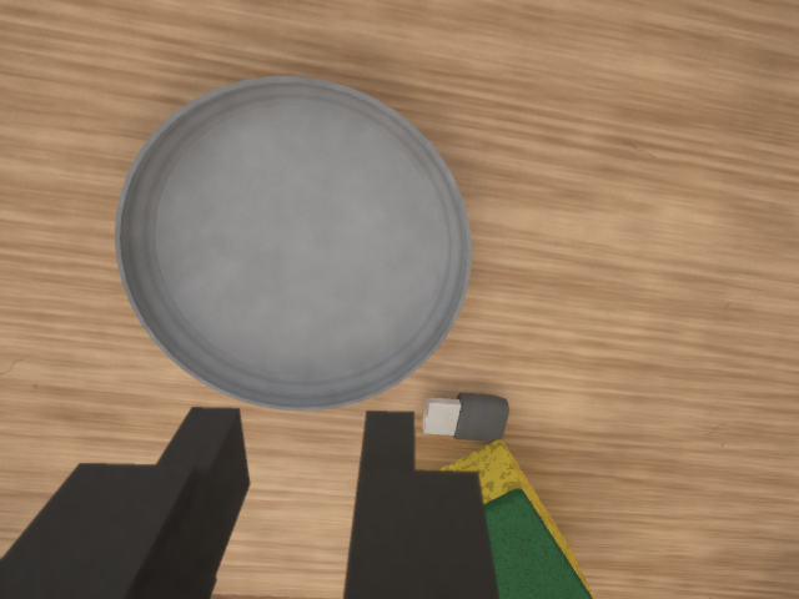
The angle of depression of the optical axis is 66°.
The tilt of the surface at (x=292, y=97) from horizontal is 40°.
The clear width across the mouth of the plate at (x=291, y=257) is 13.2 cm.
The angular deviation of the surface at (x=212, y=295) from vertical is 90°.
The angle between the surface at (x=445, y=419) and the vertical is 90°.
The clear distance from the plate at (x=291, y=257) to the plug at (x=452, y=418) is 2.3 cm.
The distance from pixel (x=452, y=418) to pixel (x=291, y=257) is 10.6 cm.
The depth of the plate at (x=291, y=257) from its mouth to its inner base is 1.4 cm.
